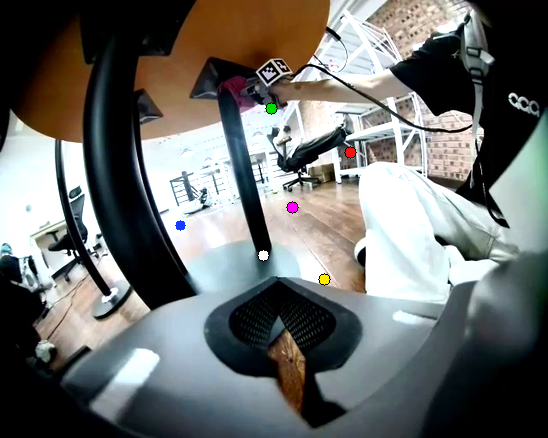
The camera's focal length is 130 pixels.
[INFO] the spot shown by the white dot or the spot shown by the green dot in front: The spot shown by the green dot
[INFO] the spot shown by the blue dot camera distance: 141.6 centimetres
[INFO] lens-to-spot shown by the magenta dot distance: 112.2 centimetres
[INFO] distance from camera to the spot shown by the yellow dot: 34.7 centimetres
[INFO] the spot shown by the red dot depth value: 196.6 centimetres
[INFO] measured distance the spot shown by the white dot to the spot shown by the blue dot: 146.6 centimetres
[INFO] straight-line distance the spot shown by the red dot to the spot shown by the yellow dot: 237.8 centimetres
